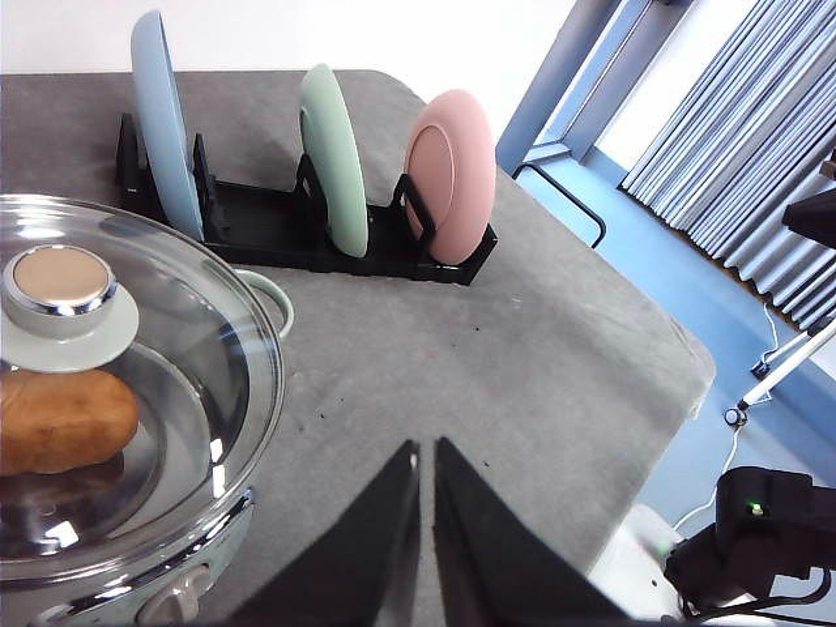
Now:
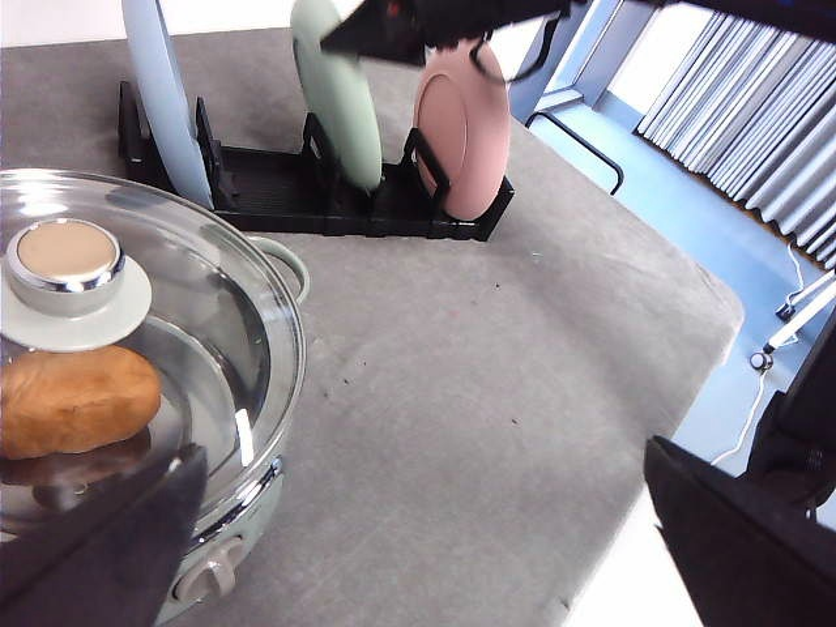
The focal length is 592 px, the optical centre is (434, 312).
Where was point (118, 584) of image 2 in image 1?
on the gripper
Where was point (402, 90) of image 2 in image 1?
[395, 138]
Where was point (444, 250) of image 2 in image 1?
[427, 291]
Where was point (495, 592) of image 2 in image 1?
out of view
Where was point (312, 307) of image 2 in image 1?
[294, 341]
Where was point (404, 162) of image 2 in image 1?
[393, 205]
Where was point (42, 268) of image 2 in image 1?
[36, 291]
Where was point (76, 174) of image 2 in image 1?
[73, 202]
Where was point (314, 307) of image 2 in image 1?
[295, 341]
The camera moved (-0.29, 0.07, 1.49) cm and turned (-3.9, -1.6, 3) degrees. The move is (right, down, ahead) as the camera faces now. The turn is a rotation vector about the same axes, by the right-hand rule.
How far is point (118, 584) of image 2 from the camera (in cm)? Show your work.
Match in image 1: it moves with the camera, so can't triangulate
Depth by eye ≈ 7.9 cm
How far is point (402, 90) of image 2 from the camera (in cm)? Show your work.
Match in image 1: (395, 138)
Lens distortion: small
Corrected for the turn = (395, 138) rotated by (3.9, 1.6, -3) degrees = (401, 96)
Parallax in y = 96 − 90 = 6 px, too small to triangulate
Depth by eye ≈ 96.0 cm
